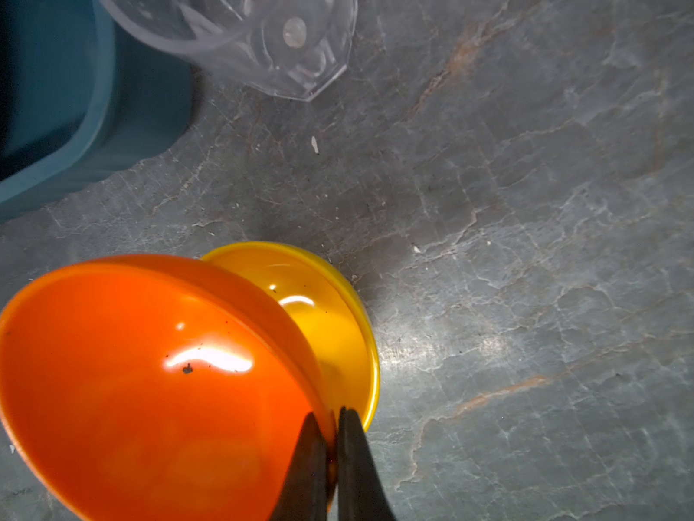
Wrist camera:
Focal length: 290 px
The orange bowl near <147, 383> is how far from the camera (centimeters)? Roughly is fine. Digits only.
12
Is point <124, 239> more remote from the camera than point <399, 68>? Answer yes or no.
Yes.
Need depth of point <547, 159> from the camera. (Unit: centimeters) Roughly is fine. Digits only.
15
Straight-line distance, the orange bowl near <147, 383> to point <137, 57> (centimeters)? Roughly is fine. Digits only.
13
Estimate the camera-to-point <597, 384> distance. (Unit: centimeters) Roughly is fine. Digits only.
17
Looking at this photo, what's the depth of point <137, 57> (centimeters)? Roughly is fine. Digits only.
12
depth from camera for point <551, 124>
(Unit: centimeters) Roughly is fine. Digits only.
15
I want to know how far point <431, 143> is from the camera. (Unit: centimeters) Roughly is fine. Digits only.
16
